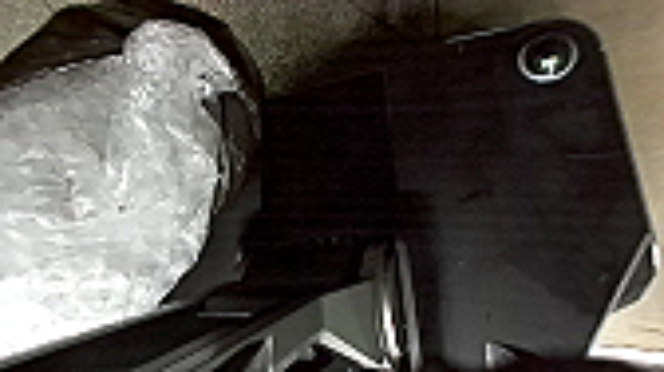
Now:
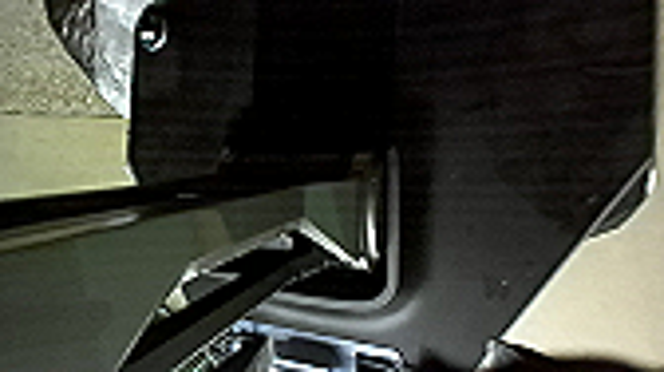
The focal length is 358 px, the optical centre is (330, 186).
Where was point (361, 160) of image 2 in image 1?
[373, 256]
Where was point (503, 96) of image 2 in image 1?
[496, 185]
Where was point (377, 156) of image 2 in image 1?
[388, 247]
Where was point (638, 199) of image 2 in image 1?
[649, 274]
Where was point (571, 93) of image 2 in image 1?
[558, 177]
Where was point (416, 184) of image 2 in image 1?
[427, 274]
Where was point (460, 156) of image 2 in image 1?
[465, 244]
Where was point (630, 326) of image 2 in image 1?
out of view
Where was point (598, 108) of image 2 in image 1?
[587, 189]
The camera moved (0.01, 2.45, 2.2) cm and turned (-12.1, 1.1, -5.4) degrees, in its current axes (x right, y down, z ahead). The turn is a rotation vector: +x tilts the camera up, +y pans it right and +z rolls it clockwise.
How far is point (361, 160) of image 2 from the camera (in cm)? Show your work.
In image 1: (373, 256)
Lens distortion: small
Without the rotation = (373, 256) rotated by (12.1, -1.1, 5.4) degrees = (362, 183)
Parallax in y = 183 − 160 = 23 px
Pixels from centre = 183 − 186 = -3 px
Depth = (focal length × move down − pixels from centre × move ahead) ÷ parallax = (358 × 2.45 − (-3) × 2.2) ÷ 23 = (877.1 − (-6.6)) ÷ 23 = 883.7 ÷ 23 = 38.4 cm
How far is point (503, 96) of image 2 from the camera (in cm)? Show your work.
In image 1: (496, 185)
Lens distortion: small
Without the rotation = (496, 185) rotated by (12.1, -1.1, 5.4) degrees = (494, 124)
Parallax in y = 124 − 96 = 28 px
Pixels from centre = 124 − 186 = -62 px
Depth = (focal length × move down − pixels from centre × move ahead) ÷ parallax = (358 × 2.45 − (-62) × 2.2) ÷ 28 = (877.1 − (-136.4)) ÷ 28 = 1013.5 ÷ 28 = 36.2 cm
